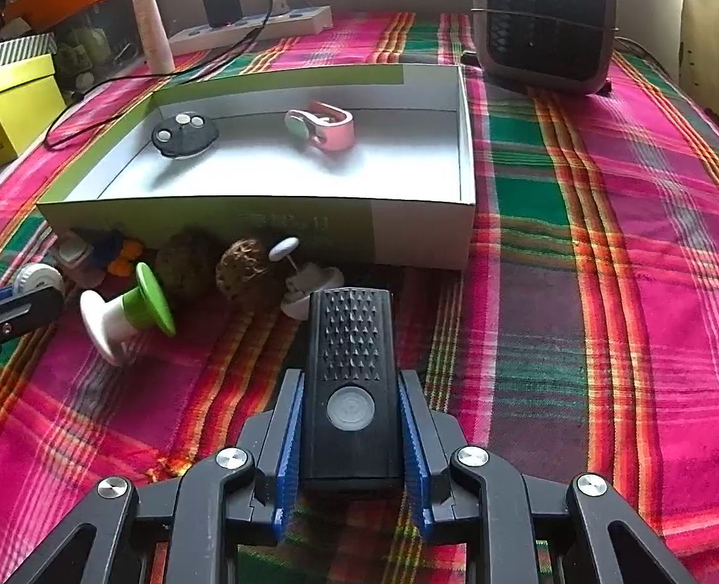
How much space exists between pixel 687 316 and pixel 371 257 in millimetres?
148

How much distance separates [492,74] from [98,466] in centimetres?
36.9

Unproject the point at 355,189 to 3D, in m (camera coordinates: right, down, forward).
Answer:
(-0.002, -0.053, 0.201)

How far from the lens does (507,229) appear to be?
175 mm

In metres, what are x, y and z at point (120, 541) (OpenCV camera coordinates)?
(-0.042, 0.046, 0.052)

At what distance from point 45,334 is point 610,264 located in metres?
0.28

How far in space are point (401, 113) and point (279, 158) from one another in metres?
0.09

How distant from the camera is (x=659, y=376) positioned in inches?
4.74

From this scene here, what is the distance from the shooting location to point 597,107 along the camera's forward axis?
0.842 feet

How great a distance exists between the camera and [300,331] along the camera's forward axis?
15.1 cm

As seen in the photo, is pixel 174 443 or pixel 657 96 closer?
pixel 174 443

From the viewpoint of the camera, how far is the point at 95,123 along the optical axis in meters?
0.34

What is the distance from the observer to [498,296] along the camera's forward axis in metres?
0.15

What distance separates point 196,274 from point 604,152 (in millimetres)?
249

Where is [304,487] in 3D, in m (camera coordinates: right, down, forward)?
(-0.014, 0.051, 0.095)

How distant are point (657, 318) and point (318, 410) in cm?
14.4

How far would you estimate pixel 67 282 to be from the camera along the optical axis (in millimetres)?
182

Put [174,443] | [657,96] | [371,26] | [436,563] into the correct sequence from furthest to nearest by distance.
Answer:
1. [371,26]
2. [657,96]
3. [174,443]
4. [436,563]

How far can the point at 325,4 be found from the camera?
20.51 inches

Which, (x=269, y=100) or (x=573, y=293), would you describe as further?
(x=269, y=100)

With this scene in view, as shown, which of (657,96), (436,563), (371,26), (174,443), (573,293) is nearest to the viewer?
(436,563)

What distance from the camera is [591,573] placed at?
46mm

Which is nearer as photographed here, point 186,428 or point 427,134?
point 186,428
